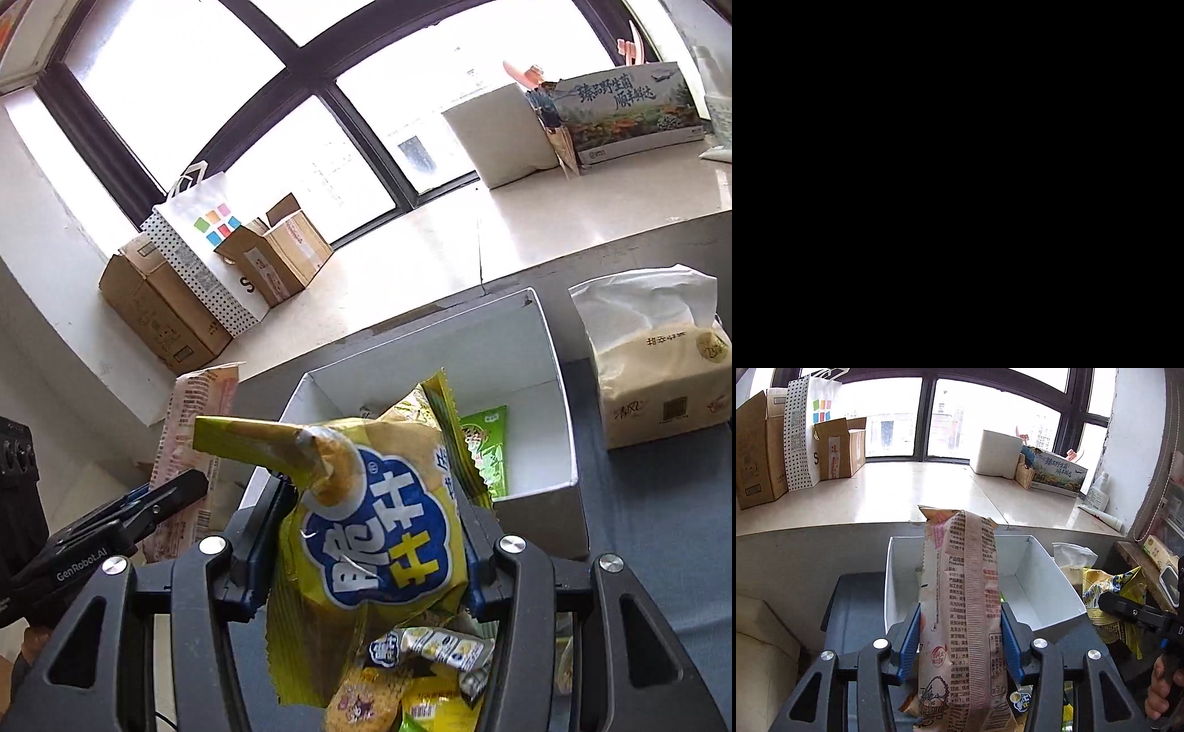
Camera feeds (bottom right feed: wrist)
Does the long pink-beige snack bag located at (961, 591) sit beyond the 4.9 cm mark from the camera?
yes
How far away does the point at (1035, 427) sit from the point where this was shot? I need it in cm.
77.7 cm
Range to the point at (989, 616)? I need it in cm.
10.0 cm
